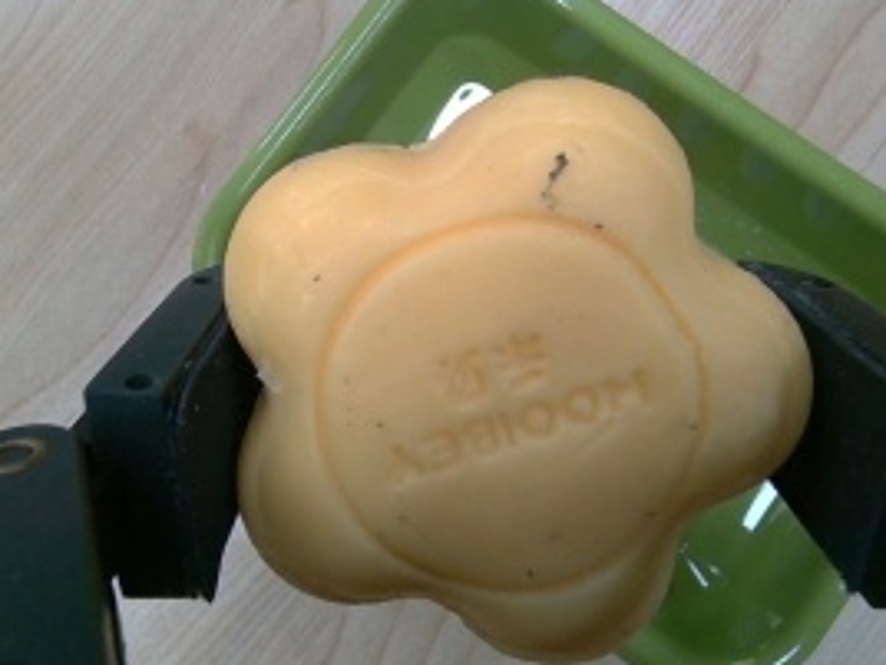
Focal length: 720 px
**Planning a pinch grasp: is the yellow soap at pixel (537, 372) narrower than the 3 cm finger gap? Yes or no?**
No.

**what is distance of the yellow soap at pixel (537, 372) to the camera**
6.2 cm.

